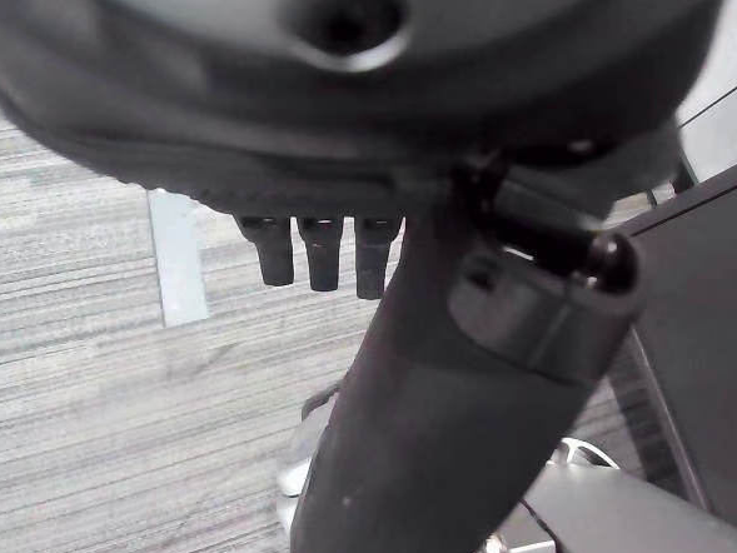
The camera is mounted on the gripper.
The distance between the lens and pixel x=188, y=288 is 57.6 centimetres.
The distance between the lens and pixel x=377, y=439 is 7.8 centimetres.
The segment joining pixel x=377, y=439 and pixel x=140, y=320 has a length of 57.9 centimetres.
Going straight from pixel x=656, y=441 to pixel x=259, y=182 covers 83.2 centimetres.
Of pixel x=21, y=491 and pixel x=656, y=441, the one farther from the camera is pixel x=656, y=441.
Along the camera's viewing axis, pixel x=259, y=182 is 6.1 centimetres out.
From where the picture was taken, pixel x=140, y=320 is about 55.0 centimetres away.
